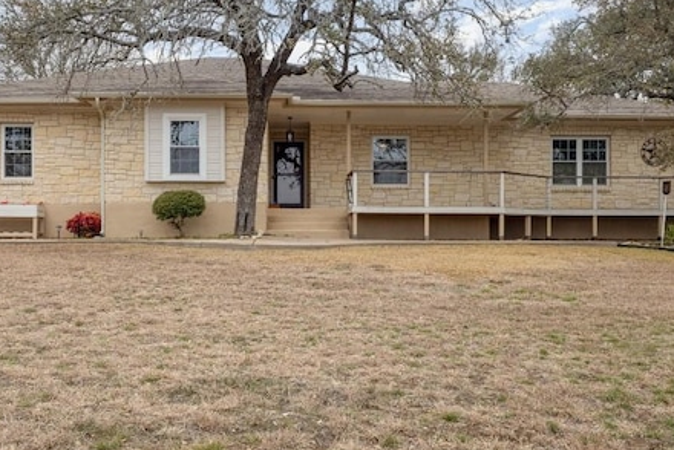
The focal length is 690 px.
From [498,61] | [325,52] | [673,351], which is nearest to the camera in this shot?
[673,351]

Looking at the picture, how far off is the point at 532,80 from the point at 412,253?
21.5 ft

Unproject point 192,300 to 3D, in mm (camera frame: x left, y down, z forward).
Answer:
(1502, 787, 7054)

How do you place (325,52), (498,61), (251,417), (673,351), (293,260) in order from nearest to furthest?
(251,417), (673,351), (293,260), (325,52), (498,61)

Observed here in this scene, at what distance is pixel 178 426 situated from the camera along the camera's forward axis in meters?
3.43

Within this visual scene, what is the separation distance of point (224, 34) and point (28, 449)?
9.97 metres

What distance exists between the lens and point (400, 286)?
324 inches

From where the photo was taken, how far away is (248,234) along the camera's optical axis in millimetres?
14666

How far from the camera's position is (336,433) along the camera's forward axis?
3.40m

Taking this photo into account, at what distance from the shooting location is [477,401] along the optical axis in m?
3.93

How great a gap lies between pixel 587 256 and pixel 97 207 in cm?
1087

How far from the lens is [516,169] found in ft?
59.9

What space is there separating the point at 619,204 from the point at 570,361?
14655 millimetres

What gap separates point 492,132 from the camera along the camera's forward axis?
60.0 feet

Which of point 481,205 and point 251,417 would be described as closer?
point 251,417

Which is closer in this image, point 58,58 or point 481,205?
point 58,58

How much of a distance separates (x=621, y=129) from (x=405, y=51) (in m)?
8.28

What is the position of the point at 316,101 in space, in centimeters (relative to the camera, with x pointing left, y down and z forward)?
(49, -285, 1602)

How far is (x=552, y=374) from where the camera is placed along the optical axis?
4522mm

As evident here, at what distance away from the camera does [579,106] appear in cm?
1811

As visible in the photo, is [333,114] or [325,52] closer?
[325,52]

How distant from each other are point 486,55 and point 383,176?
14.3ft

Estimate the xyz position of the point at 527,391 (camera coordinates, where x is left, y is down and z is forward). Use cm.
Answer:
(-115, 101, 413)
